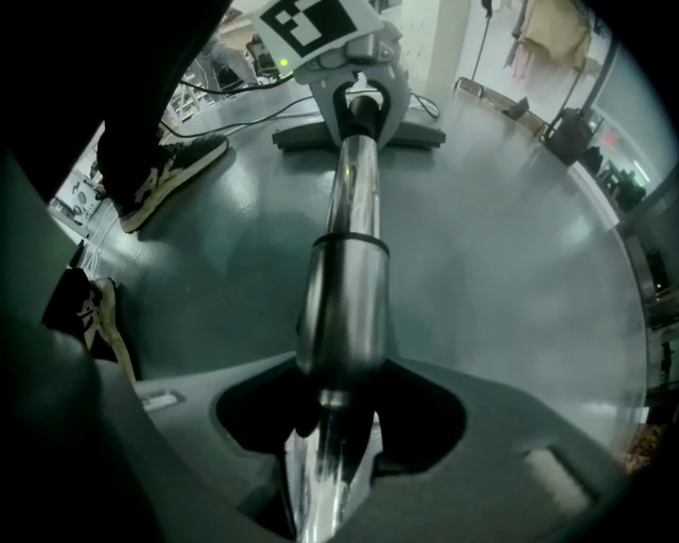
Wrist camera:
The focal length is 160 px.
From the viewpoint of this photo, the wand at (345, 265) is 8 centimeters away.
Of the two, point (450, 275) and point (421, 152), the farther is point (421, 152).
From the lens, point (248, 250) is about 16 centimeters away.
